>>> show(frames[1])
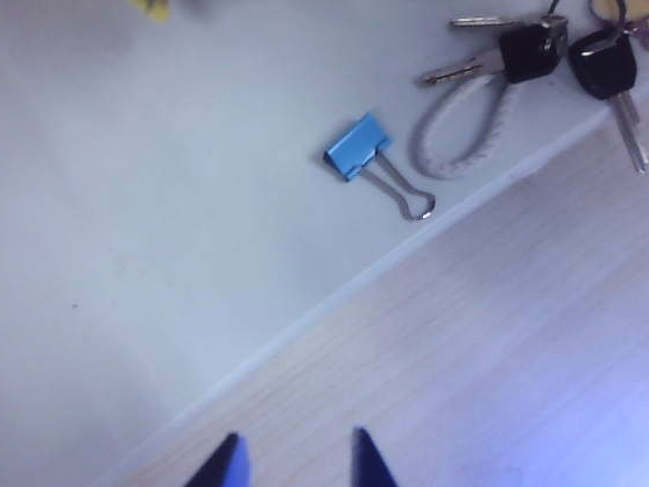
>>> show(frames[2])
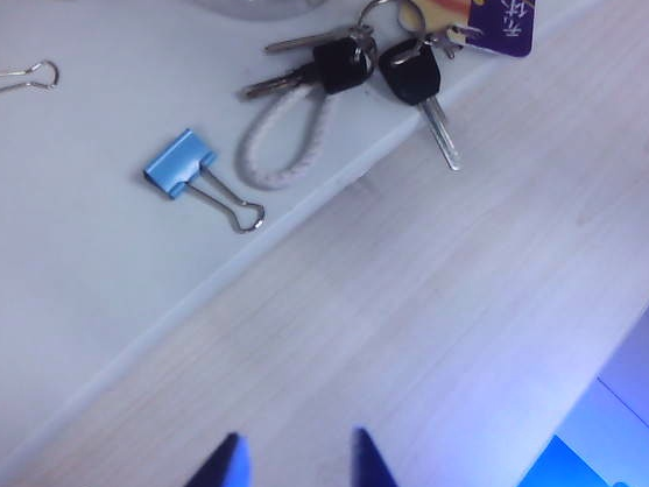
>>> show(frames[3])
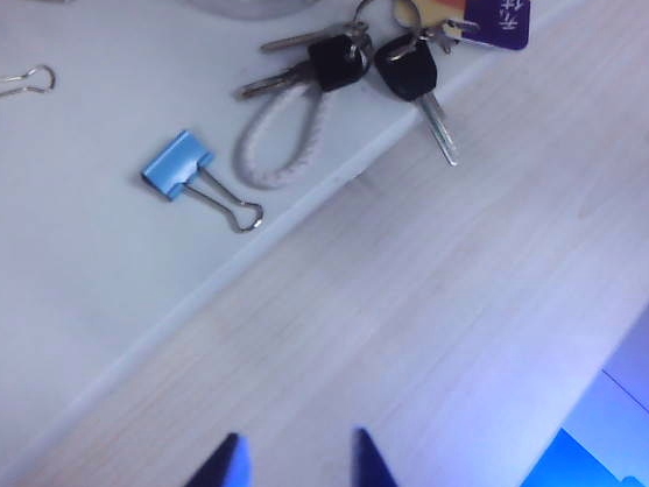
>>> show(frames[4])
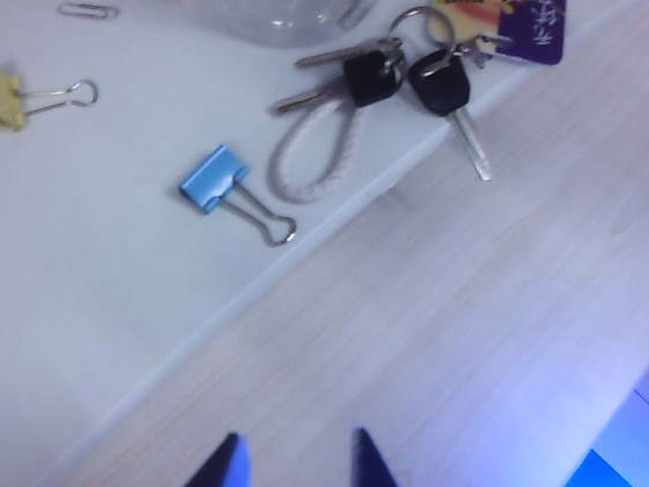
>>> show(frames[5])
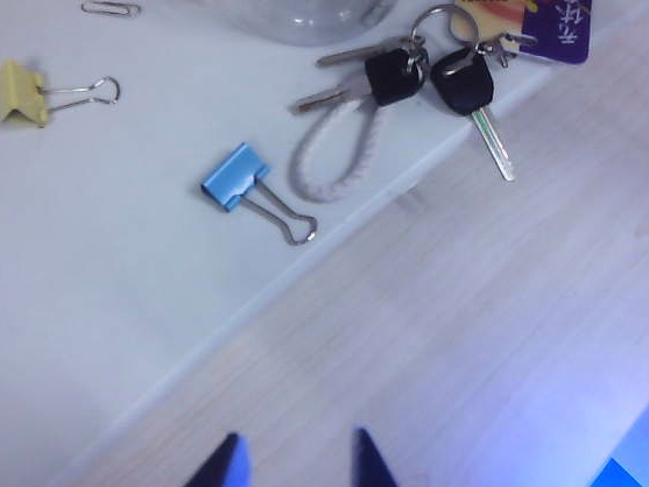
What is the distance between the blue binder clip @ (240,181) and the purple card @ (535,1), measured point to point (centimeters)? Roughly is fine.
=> Between the blue binder clip @ (240,181) and the purple card @ (535,1), the distance is 17 centimetres.
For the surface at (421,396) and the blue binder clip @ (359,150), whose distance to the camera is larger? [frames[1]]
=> Of the surface at (421,396) and the blue binder clip @ (359,150), the more remote from the camera is the surface at (421,396).
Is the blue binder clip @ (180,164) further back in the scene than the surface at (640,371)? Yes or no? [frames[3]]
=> no
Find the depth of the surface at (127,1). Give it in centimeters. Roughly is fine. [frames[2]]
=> The estimated depth of the surface at (127,1) from the camera is 25 centimetres.
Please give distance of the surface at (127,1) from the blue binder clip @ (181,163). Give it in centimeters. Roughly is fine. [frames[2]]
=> The vector from the surface at (127,1) to the blue binder clip @ (181,163) has a length of 9 centimetres.
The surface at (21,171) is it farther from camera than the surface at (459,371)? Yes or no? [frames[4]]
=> no
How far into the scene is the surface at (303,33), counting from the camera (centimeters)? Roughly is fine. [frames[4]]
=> The distance from the camera to the surface at (303,33) is 25 centimetres.
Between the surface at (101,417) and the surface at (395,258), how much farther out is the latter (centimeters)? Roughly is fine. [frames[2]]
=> Along the optical axis, the surface at (395,258) is offset behind the surface at (101,417) by 4 centimetres.
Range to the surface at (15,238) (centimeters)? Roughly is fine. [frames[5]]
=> The surface at (15,238) is at a depth of 21 centimetres.
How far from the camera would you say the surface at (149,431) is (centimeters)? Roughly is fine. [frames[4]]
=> The camera is separated from the surface at (149,431) by 24 centimetres.
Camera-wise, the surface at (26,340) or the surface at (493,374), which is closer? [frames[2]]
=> The surface at (26,340) and the surface at (493,374) differ in depth, and the closer of them is the surface at (26,340).
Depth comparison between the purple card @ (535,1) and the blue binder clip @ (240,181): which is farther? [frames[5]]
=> Of the purple card @ (535,1) and the blue binder clip @ (240,181), the one with the larger depth is the purple card.
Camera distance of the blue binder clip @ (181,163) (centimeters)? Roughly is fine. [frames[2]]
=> The camera sees the blue binder clip @ (181,163) at a depth of 21 centimetres.
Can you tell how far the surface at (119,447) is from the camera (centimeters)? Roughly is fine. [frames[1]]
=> Seen from the camera, the surface at (119,447) lies at a depth of 19 centimetres.
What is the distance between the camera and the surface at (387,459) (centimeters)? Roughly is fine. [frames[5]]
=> The photo places the surface at (387,459) at a depth of 24 centimetres.
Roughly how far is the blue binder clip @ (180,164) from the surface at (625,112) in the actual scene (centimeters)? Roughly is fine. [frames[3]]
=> The surface at (625,112) lies at a distance from the blue binder clip @ (180,164) of about 28 centimetres.
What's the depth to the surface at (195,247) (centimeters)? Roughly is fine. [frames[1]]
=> Along the camera's viewing axis, the surface at (195,247) is 21 centimetres out.
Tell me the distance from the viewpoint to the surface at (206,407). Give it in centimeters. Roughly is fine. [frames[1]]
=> The scene depth at the surface at (206,407) is 19 centimetres.
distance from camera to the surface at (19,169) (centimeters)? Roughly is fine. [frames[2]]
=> Along the camera's viewing axis, the surface at (19,169) is 21 centimetres out.
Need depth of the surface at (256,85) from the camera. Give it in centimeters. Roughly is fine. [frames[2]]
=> Relative to the camera, the surface at (256,85) sits at a depth of 23 centimetres.
